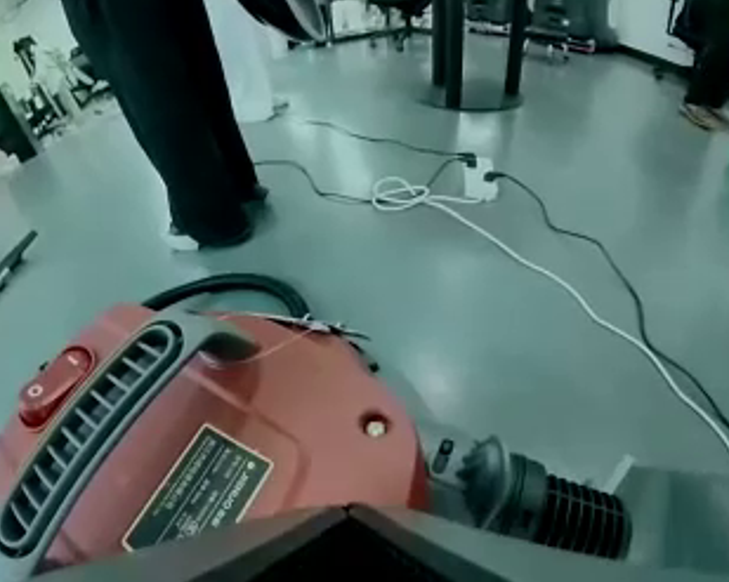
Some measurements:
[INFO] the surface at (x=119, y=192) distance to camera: 137.8 cm
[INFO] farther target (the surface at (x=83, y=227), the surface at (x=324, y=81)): the surface at (x=324, y=81)
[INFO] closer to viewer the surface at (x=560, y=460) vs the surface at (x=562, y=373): the surface at (x=560, y=460)
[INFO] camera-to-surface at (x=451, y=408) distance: 58.8 cm
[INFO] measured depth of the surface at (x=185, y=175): 82.9 cm
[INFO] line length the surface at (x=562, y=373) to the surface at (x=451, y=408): 23.1 cm
